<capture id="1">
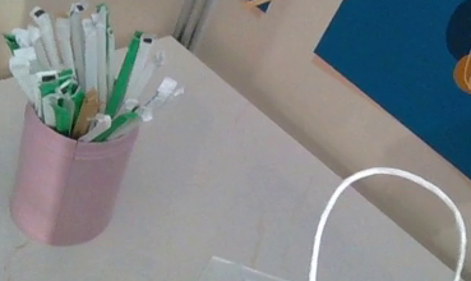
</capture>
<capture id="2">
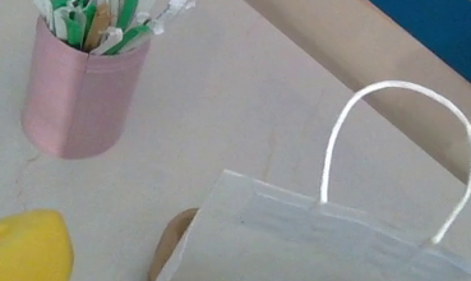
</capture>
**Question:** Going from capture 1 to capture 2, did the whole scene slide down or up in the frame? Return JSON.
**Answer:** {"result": "up"}

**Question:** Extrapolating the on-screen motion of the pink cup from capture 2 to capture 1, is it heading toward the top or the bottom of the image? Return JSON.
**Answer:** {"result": "the bottom"}

